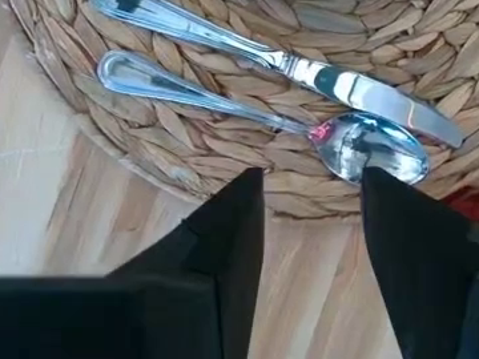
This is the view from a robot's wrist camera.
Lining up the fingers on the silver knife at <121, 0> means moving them 9 centimeters to the left and 3 centimeters up.
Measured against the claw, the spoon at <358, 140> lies right.
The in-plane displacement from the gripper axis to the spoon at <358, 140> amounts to 3 centimeters to the right and 3 centimeters down.
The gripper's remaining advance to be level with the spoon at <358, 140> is 10 centimeters.
